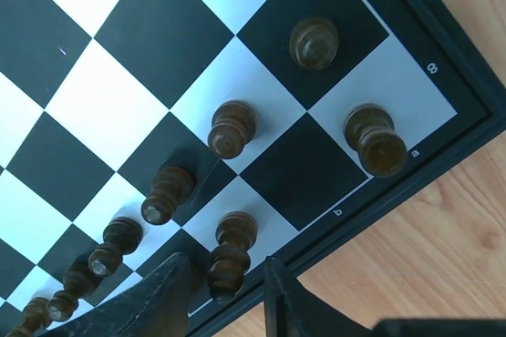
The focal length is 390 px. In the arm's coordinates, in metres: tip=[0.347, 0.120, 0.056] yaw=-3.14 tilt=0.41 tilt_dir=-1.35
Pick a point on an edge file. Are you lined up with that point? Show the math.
Edge file: pixel (230, 250)
Spot straight below the gripper: (224, 263)
Gap right in the picture ≈ 0.003 m
Gap up in the picture ≈ 0.009 m
Picture right, in the arm's axes = (cos(yaw), sin(yaw)) = (cos(-3.14), sin(-3.14)) = (-1.000, -0.002)
Picture up, in the arm's axes = (-sin(yaw), cos(yaw)) = (0.002, -1.000)
Move = gap right × picture right + gap up × picture up = 0.003 × (-1.000, -0.002) + 0.009 × (0.002, -1.000) = (-0.003, -0.009) m
Target = tip + move = (0.347, 0.120) + (-0.003, -0.009) = (0.344, 0.111) m
Length of the move = √((-0.003)² + (-0.009)²) = 0.009 m
Lined up (within 0.02 m)? 0.009 < 0.02, so yes
